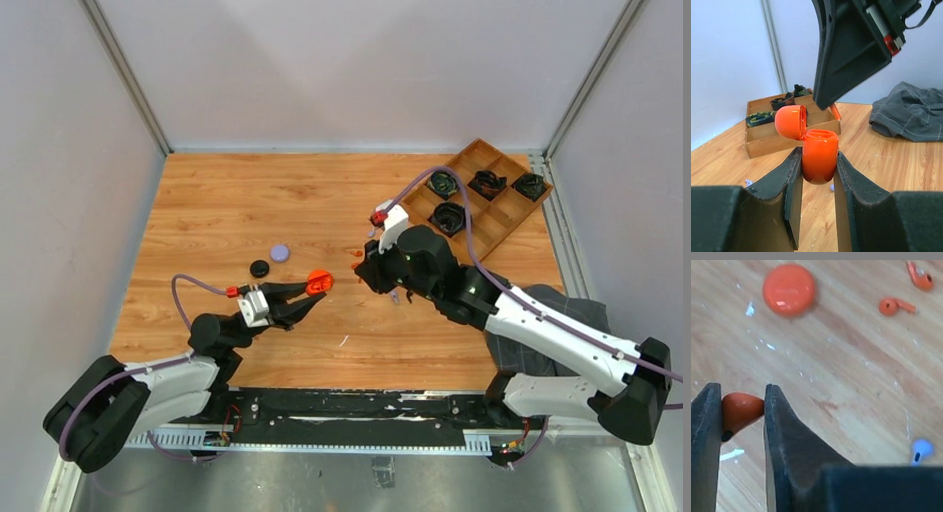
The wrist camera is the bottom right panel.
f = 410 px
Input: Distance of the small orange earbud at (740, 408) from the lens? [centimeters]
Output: About 14.5 cm.
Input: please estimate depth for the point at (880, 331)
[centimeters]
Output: 37.5 cm or so.
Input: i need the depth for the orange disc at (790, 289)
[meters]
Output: That's 0.363 m.
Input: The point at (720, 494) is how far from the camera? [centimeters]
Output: I'd say 36.6 cm.
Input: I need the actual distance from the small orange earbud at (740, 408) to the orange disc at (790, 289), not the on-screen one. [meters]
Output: Looks like 0.238 m.
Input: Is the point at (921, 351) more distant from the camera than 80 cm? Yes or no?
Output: No.
